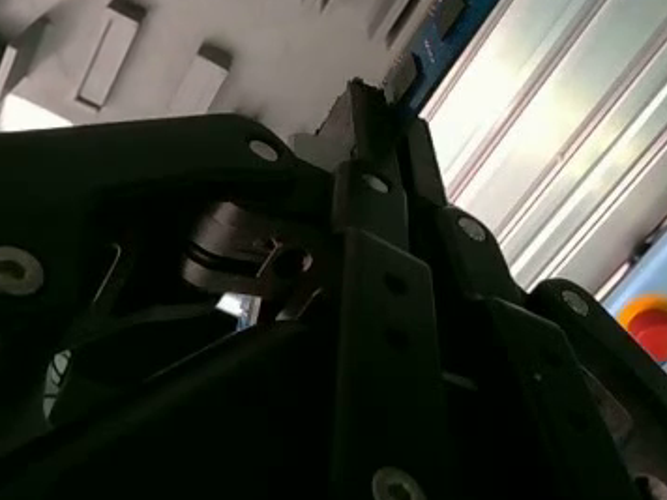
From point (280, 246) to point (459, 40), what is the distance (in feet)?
0.216

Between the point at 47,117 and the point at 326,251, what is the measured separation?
0.333 meters

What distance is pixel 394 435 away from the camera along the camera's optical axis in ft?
0.249

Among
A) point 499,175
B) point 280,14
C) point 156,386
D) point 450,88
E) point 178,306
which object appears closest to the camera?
point 156,386

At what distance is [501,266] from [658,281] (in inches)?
12.60

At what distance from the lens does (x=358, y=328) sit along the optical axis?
8.7 cm

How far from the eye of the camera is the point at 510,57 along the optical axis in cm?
36.9

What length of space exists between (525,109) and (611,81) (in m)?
0.045

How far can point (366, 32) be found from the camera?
0.356 m

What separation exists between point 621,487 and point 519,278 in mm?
374

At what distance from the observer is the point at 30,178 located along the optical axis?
0.087m

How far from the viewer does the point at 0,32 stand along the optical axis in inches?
14.07

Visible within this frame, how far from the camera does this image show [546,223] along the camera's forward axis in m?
0.427

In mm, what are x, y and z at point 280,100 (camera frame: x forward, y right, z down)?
(377, -27, -77)

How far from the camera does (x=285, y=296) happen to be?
0.372ft

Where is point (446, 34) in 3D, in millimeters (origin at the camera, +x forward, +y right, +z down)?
(154, 24, -46)

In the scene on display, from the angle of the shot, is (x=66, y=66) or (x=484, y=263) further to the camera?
(x=66, y=66)

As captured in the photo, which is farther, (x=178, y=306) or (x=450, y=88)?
(x=450, y=88)

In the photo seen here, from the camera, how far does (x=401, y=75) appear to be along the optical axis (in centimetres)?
16.2

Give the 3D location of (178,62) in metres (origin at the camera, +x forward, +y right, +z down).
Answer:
(0.365, -0.077, -0.094)

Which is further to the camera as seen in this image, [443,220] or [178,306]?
[443,220]

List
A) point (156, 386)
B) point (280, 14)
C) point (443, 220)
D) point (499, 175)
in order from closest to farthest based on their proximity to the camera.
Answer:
point (156, 386) → point (443, 220) → point (280, 14) → point (499, 175)
